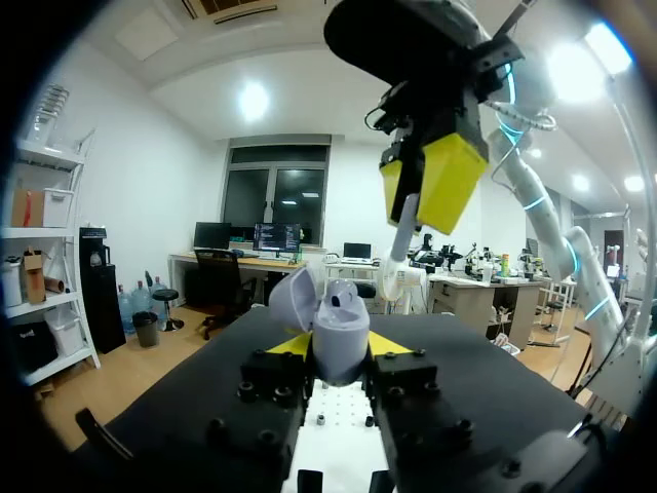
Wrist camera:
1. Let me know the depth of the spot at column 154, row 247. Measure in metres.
1.785 m
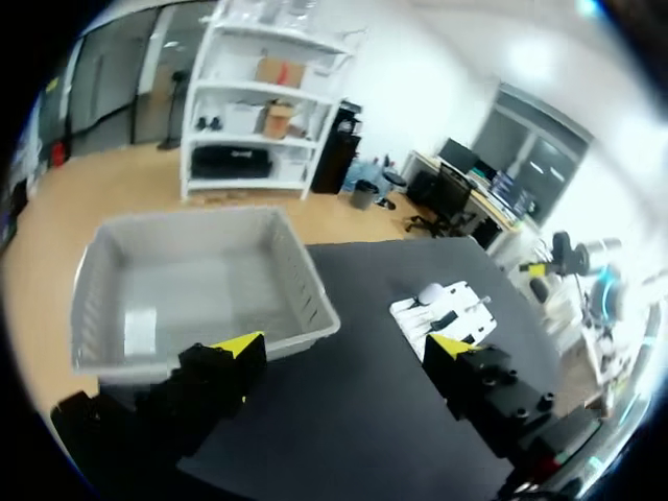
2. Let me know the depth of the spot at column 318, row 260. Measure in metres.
0.416 m
